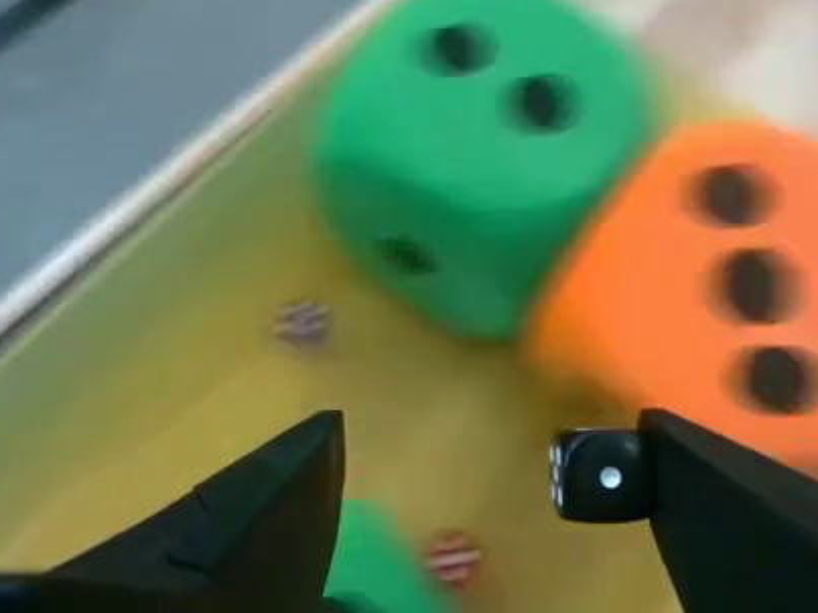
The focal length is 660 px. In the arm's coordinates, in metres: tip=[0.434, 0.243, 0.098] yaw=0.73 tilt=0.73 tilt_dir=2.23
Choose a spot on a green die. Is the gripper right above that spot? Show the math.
Green die: at (492, 110)
Going straight down, the gripper lands at: (448, 506)
Error right in the picture ≈ 0.006 m
Error up in the picture ≈ 0.090 m
Picture right, in the arm's axes = (cos(yaw), sin(yaw)) = (cos(0.73), sin(0.73)) = (0.745, 0.667)
Picture up, in the arm's axes = (-sin(yaw), cos(yaw)) = (-0.667, 0.745)
Move = error right × picture right + error up × picture up = 0.006 × (0.745, 0.667) + 0.090 × (-0.667, 0.745) = (-0.056, 0.071) m
New position = tip + move = (0.434, 0.243) + (-0.056, 0.071) = (0.378, 0.314) m
Distance to move = √((-0.056)² + 0.071²) = 0.090 m
Lined up (within 0.02 m)? 0.090 ≥ 0.02, so no
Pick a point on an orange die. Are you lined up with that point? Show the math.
Orange die: at (758, 301)
Going straight down, the gripper lands at: (448, 506)
Error right in the picture ≈ 0.064 m
Error up in the picture ≈ 0.035 m
Picture right, in the arm's axes = (cos(yaw), sin(yaw)) = (cos(0.73), sin(0.73)) = (0.745, 0.667)
Picture up, in the arm's axes = (-sin(yaw), cos(yaw)) = (-0.667, 0.745)
Move = error right × picture right + error up × picture up = 0.064 × (0.745, 0.667) + 0.035 × (-0.667, 0.745) = (0.024, 0.069) m
New position = tip + move = (0.434, 0.243) + (0.024, 0.069) = (0.458, 0.312) m
Distance to move = √(0.024² + 0.069²) = 0.073 m
Lined up (within 0.02 m)? 0.073 ≥ 0.02, so no
